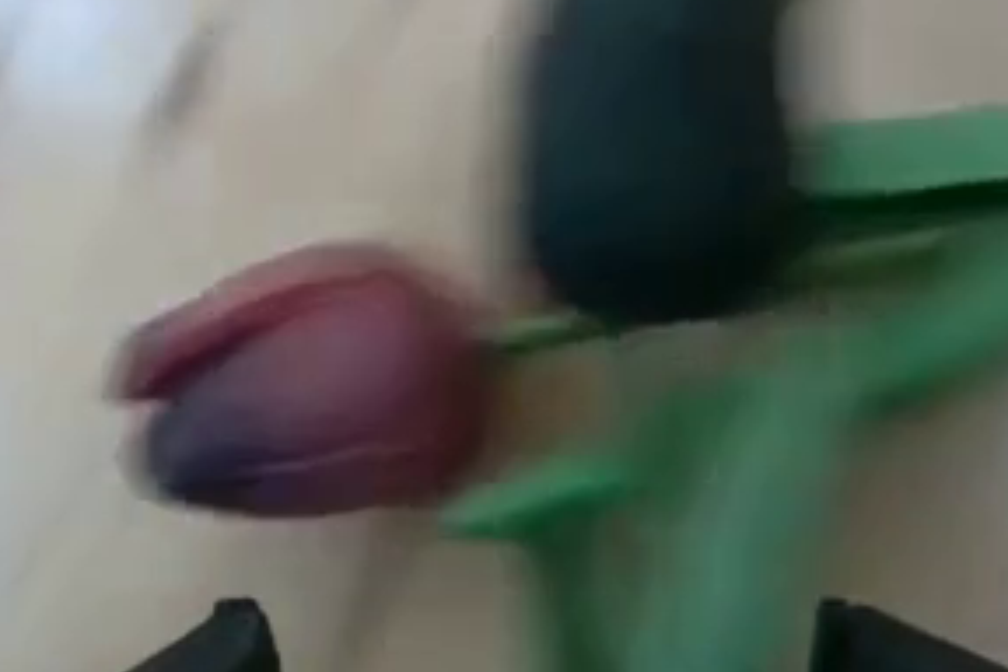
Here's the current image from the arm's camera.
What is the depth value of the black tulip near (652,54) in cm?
10.9 centimeters.
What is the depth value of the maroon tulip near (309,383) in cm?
12.9 centimeters.
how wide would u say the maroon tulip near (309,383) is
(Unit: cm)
4.3 centimeters.
